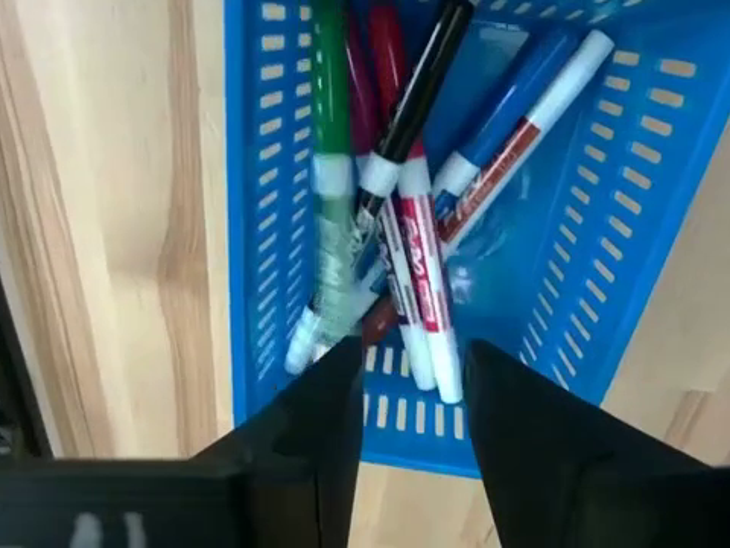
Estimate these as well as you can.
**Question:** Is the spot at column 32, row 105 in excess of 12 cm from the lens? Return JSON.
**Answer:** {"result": true}

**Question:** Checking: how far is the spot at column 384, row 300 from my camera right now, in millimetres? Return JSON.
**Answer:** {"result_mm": 188}

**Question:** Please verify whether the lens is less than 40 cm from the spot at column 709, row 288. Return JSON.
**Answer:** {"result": true}

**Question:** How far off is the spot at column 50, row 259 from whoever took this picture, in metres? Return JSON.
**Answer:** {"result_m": 0.213}

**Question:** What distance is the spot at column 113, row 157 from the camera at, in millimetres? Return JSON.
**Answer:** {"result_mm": 189}

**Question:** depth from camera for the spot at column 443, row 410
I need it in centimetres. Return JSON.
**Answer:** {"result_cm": 17.7}

